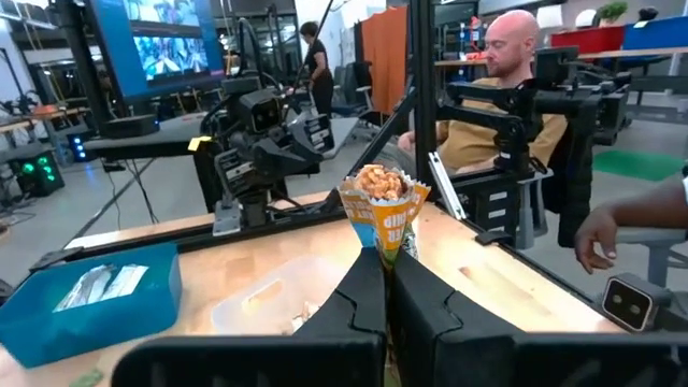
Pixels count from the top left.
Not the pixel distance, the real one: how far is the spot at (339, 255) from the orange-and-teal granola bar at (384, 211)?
Between the spot at (339, 255) and the orange-and-teal granola bar at (384, 211), the distance is 0.489 m.
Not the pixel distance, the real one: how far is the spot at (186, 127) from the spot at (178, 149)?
Between the spot at (186, 127) and the spot at (178, 149), the distance is 0.156 m.
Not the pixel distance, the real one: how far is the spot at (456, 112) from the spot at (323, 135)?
Between the spot at (456, 112) and the spot at (323, 135), the distance is 0.529 m.
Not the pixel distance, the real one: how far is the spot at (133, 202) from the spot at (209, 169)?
Between the spot at (133, 202) and the spot at (209, 169), the distance is 2.901 m.
